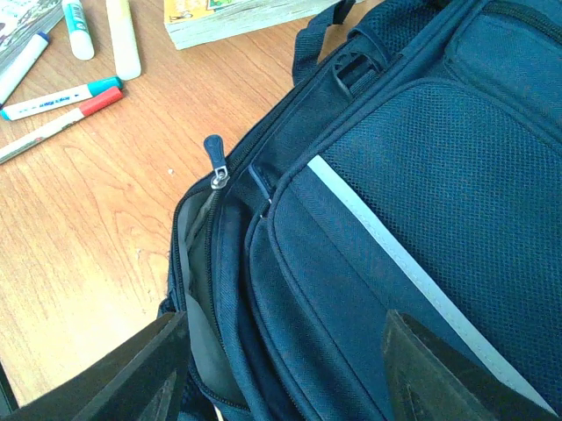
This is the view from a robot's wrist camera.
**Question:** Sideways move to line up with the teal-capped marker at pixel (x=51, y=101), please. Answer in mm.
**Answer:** Left by 232 mm.

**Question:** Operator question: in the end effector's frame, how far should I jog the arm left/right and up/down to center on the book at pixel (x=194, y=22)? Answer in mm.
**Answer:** Left by 90 mm, then up by 92 mm.

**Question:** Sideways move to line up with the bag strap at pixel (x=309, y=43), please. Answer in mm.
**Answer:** Right by 17 mm.

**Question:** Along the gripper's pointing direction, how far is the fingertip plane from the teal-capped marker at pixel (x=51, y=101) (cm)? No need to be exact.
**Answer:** 27 cm.

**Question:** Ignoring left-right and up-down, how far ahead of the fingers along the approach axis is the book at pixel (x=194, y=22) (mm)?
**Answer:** 299 mm.

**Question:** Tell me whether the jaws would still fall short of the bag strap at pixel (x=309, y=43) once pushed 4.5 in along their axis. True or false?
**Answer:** True.

